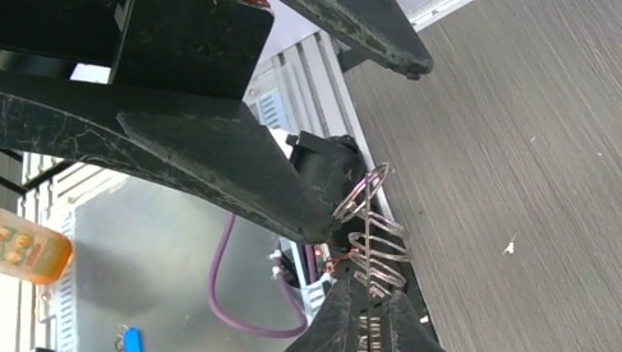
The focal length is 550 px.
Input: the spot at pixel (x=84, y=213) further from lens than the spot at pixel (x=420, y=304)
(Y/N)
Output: Y
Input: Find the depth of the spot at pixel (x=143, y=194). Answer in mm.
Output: 825 millimeters
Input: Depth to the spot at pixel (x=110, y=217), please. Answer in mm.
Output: 839 millimeters
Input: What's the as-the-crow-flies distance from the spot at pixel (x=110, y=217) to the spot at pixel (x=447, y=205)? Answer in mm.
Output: 507 millimeters
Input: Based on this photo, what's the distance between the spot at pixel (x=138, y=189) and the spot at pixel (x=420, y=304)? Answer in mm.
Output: 474 millimeters
